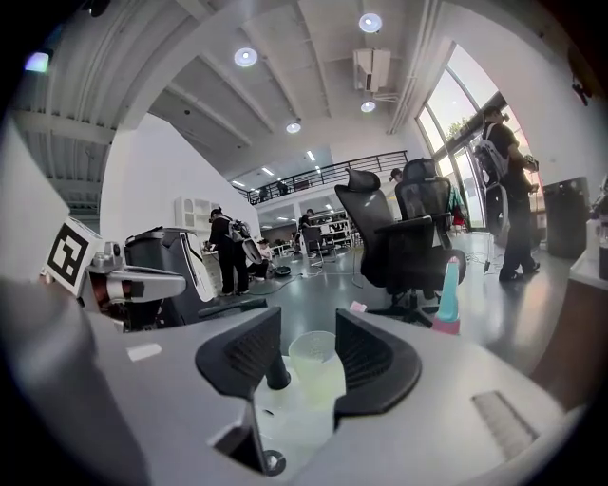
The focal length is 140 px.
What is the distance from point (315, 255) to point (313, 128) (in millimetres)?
5311

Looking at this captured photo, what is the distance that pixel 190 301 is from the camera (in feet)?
3.507

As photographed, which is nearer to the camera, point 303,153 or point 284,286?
point 284,286

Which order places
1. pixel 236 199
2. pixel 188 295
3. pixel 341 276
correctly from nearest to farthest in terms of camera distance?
pixel 188 295, pixel 341 276, pixel 236 199

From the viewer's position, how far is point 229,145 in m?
5.283

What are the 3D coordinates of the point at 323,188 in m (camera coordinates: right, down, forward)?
(0.686, -2.048, 5.458)

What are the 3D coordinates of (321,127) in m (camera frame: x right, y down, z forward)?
(0.654, -4.775, 5.151)

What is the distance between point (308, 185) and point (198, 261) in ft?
18.288

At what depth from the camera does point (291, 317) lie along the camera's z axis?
1316 mm

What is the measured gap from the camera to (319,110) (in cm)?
462.7

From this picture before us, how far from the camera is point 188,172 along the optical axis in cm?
230.1

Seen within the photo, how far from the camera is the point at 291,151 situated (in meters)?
5.607

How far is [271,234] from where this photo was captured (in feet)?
24.537

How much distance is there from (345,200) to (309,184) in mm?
5628

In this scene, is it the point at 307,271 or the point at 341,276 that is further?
the point at 307,271

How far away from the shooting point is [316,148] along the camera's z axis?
5.662 m

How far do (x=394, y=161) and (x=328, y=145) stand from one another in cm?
275.5

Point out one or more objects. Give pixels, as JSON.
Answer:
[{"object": "cup", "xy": [317, 367]}]
